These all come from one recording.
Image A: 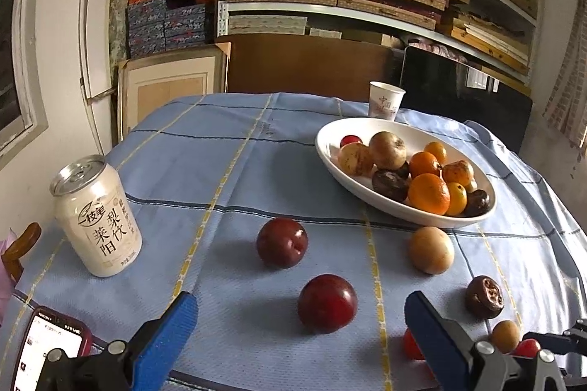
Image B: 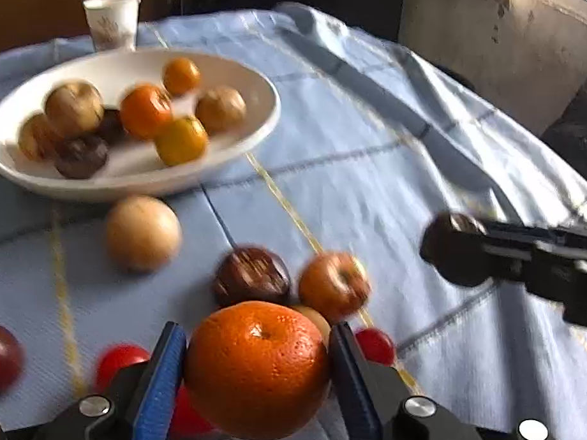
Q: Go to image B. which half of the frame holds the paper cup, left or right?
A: Left
